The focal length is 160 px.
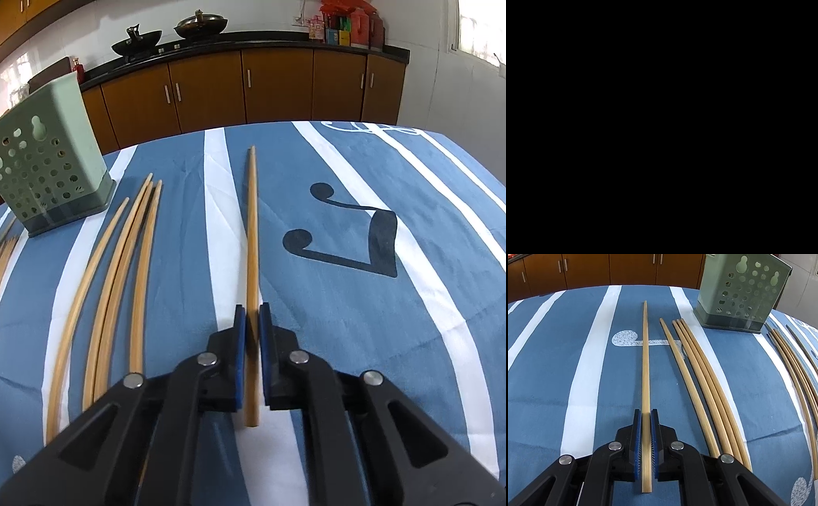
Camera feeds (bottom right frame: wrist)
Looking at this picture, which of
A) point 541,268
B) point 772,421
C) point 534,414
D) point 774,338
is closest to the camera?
point 534,414

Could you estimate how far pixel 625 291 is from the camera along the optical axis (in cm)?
27.6

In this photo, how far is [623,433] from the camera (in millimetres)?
91

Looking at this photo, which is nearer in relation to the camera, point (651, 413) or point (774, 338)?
point (651, 413)

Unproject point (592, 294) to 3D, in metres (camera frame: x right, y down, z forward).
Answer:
(-0.134, -0.167, 0.259)

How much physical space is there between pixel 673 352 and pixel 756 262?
0.553 ft

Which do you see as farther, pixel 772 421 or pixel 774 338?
pixel 774 338

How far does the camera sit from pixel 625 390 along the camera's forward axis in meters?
0.14

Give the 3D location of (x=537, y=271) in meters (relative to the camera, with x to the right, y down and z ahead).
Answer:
(-0.990, -0.883, 0.771)

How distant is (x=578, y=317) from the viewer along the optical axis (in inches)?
8.10

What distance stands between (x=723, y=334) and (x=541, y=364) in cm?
25.0

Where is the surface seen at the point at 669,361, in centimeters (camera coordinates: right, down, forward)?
(0.7, -2.0, 17.2)

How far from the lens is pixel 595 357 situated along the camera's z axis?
0.531ft

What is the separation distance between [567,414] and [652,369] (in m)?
0.09

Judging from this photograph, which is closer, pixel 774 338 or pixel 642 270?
pixel 774 338

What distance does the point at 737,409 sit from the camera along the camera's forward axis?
0.15 meters

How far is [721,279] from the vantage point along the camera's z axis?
0.544 ft

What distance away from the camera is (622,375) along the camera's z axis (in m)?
0.15

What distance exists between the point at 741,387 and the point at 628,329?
0.15 meters

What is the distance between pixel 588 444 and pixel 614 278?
1.32 meters

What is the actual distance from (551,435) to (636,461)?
0.284ft

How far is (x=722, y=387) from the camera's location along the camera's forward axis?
6.32 inches

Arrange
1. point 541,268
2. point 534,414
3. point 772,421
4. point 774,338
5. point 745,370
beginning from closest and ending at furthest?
point 534,414, point 772,421, point 745,370, point 774,338, point 541,268
